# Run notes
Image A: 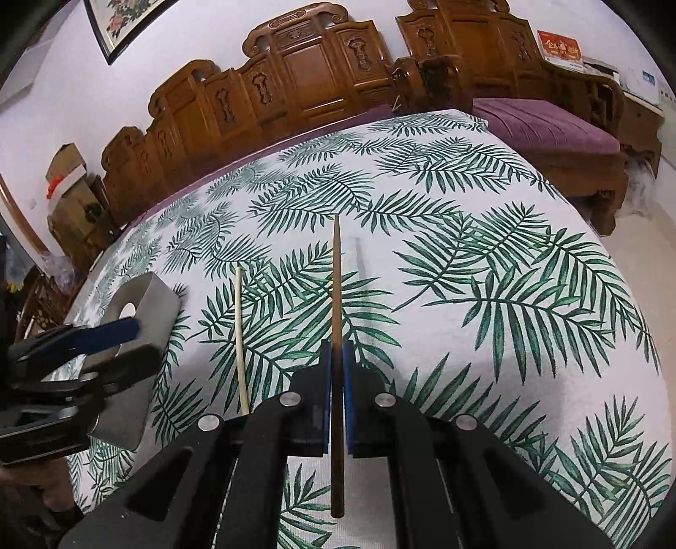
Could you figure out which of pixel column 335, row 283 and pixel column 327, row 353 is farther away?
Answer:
pixel column 335, row 283
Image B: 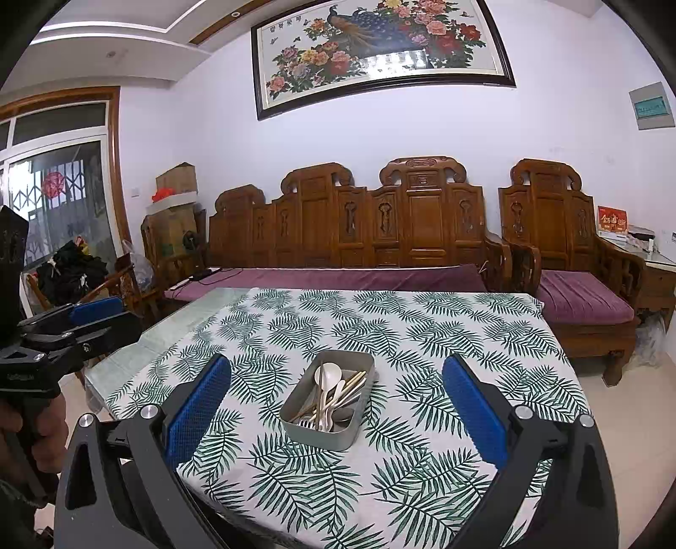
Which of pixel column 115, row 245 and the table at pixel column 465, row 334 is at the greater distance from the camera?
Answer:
pixel column 115, row 245
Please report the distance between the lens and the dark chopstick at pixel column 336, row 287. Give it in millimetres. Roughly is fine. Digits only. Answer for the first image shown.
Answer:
159
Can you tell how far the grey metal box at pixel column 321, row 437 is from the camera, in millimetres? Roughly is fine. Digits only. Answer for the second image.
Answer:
350
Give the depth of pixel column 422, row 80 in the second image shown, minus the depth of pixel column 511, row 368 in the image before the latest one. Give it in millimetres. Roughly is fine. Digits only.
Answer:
1041
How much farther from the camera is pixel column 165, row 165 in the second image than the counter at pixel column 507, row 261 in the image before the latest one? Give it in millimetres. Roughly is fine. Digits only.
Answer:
1836
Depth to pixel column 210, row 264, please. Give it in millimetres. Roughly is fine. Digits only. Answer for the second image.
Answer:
2139
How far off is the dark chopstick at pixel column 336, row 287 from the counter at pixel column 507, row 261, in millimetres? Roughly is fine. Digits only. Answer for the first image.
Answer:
139
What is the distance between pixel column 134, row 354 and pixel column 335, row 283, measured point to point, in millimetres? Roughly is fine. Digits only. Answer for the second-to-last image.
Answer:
129
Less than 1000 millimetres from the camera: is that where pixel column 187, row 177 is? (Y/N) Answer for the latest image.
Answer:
N
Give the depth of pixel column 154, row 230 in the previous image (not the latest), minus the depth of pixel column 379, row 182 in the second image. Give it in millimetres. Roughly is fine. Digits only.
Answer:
-960
